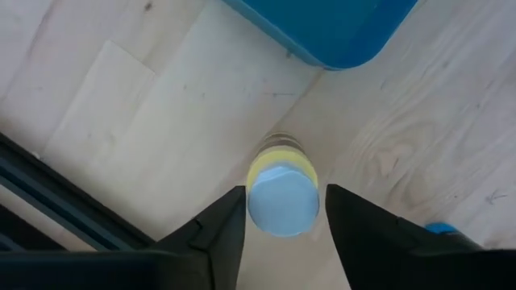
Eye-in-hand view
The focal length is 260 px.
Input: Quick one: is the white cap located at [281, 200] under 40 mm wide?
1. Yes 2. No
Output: 1
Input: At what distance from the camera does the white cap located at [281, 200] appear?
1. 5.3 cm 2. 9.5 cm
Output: 2
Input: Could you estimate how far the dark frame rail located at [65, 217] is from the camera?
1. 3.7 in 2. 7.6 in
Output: 2
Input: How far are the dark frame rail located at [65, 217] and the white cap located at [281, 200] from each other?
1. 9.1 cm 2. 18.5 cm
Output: 2
